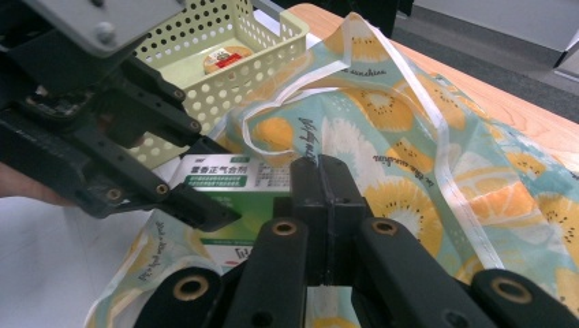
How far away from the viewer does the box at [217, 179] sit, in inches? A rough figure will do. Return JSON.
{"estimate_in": 6}
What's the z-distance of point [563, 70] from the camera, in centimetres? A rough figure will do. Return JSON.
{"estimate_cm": 130}
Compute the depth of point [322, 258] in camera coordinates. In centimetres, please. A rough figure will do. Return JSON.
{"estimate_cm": 8}
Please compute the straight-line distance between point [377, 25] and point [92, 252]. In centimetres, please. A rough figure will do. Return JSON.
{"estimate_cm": 140}
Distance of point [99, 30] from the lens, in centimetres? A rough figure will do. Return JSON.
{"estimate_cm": 9}
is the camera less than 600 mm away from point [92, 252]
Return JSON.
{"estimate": true}
